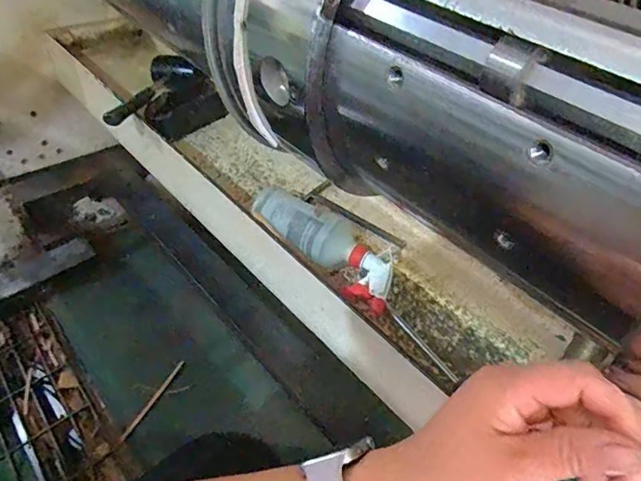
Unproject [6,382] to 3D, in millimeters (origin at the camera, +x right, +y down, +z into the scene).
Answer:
(-655, 296, 1021)

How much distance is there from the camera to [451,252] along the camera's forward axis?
27.08 inches

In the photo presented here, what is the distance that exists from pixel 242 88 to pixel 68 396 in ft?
2.680

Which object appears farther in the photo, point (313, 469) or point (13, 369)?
point (13, 369)

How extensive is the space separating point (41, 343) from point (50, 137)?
535 millimetres

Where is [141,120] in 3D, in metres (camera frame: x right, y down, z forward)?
(-0.302, -0.203, 0.831)

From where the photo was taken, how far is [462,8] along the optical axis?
0.855 ft

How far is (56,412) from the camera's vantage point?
38.15 inches

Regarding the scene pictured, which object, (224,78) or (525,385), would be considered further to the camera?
(224,78)

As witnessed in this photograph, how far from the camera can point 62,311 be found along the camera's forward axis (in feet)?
3.551

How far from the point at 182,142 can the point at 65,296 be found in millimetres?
513

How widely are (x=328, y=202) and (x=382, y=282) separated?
21.2cm

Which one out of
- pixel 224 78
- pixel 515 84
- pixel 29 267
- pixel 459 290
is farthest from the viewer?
pixel 29 267

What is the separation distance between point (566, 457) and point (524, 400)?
0.028 m

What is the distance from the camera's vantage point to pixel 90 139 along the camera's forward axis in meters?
1.280

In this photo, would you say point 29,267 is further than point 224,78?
Yes

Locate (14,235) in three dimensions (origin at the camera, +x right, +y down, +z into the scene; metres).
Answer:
(-0.737, -0.012, 1.187)

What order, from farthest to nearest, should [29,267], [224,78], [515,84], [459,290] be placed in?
[29,267] > [459,290] > [224,78] > [515,84]

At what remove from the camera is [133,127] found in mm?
840

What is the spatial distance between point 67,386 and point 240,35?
34.00 inches

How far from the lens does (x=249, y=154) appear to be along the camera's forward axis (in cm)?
84.4

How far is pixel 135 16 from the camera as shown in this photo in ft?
3.516

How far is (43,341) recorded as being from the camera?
104.6 cm
